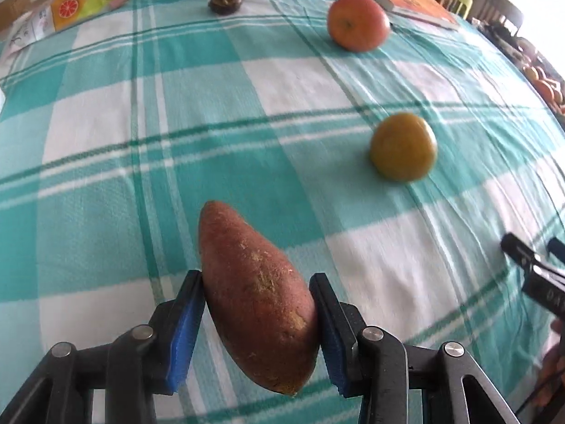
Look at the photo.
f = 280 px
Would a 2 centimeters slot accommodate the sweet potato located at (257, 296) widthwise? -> no
